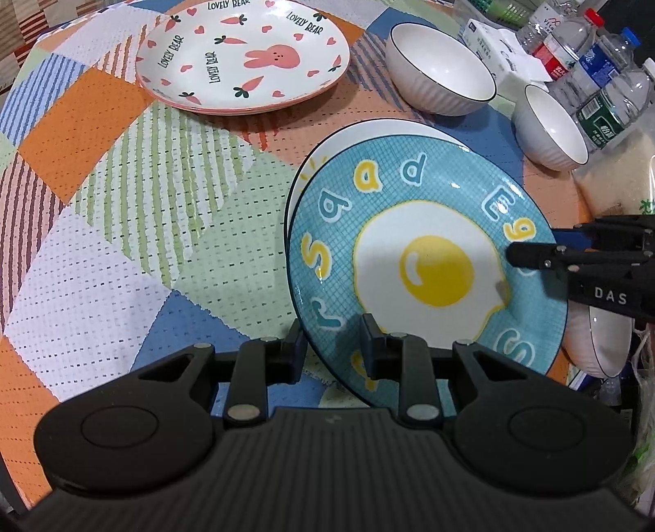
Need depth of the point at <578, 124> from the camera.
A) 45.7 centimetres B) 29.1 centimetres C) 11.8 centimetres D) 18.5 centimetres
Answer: B)
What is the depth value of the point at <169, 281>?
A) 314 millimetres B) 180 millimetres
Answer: B)
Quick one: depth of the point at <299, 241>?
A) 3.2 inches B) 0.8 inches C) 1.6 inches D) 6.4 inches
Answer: D)
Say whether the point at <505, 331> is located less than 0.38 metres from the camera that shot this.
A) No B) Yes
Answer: B)
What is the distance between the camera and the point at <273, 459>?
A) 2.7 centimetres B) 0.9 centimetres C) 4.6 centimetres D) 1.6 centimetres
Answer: C)
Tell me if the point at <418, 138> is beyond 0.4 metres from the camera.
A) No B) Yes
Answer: A)
